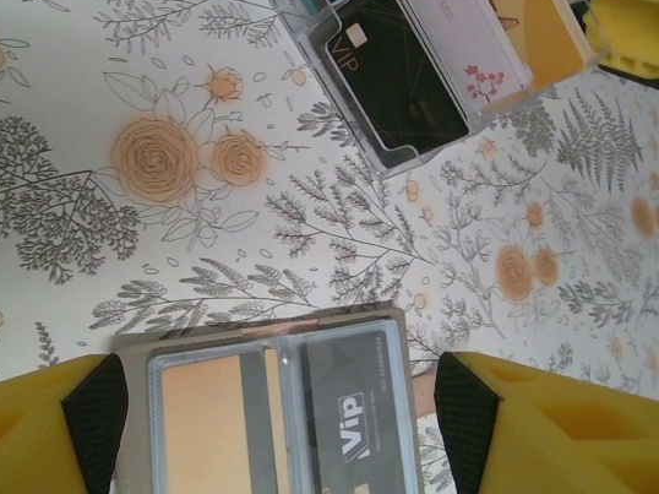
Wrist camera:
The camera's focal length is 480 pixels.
[request] If the beige card at (212, 427) stays put and the black VIP card at (350, 411) is nudged so they separate, which way is the black VIP card at (350, 411) nudged, right or left, as the camera sees it?
a. right
b. left
[reply] a
[request] Sliding the beige card at (212, 427) straight sideways in the image until it meets the black VIP card at (350, 411), which direction would it travel: left or right?
a. left
b. right
[reply] b
